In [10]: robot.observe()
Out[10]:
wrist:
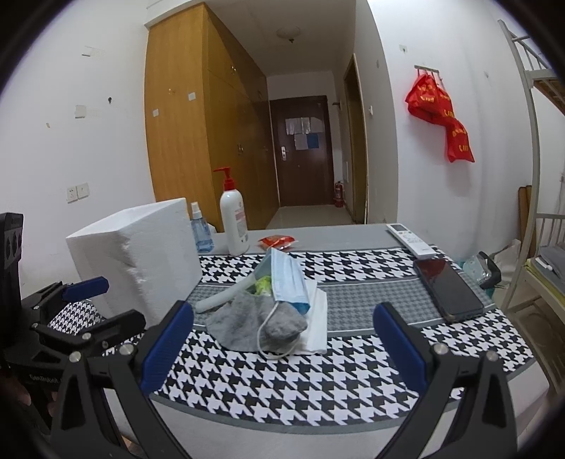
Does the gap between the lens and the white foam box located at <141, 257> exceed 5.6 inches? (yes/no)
yes
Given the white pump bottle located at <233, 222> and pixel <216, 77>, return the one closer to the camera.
the white pump bottle located at <233, 222>
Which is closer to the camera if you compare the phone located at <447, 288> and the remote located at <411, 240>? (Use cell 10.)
the phone
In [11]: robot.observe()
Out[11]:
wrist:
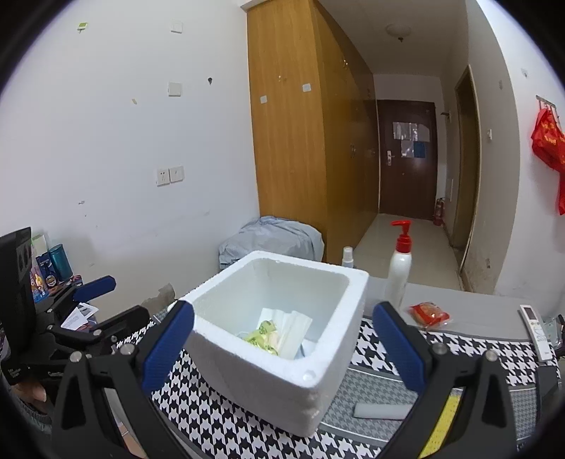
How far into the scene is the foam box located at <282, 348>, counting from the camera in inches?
around 10.0 inches
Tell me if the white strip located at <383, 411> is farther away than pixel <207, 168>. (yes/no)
no
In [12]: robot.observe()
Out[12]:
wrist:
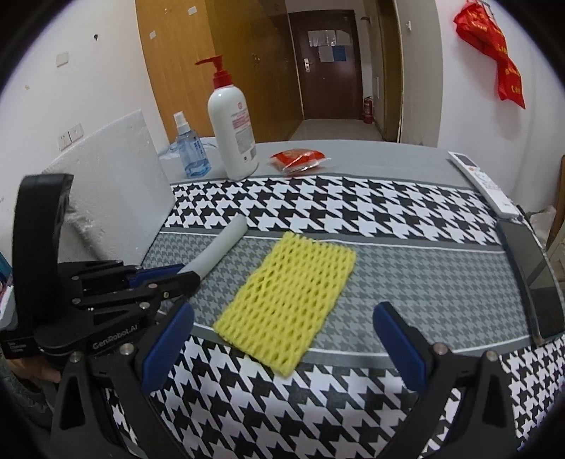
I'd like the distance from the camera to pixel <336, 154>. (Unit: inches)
around 13.7 inches
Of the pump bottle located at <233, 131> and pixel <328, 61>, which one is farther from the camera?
pixel <328, 61>
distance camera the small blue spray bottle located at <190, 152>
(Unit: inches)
around 13.4 inches
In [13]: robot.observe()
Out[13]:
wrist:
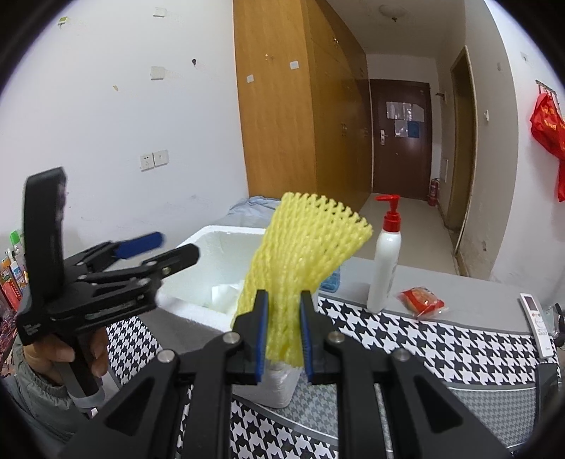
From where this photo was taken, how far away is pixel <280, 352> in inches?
around 4.4 inches
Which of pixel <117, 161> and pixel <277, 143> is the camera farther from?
pixel <277, 143>
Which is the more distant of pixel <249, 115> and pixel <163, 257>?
pixel <249, 115>
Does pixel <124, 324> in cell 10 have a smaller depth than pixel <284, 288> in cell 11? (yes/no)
yes
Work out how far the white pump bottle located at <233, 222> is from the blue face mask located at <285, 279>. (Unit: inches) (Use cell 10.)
around 9.3 inches
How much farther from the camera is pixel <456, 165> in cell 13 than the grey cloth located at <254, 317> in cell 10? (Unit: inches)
60.2 inches
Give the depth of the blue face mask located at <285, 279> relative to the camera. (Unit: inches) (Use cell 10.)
around 10.8 inches
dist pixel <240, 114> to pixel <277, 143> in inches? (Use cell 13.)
around 16.0 inches
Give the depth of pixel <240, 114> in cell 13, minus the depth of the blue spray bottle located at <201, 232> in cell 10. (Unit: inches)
35.9 inches
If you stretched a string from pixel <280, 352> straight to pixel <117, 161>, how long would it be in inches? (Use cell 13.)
around 45.8 inches
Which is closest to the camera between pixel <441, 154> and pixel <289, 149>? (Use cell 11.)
pixel <289, 149>
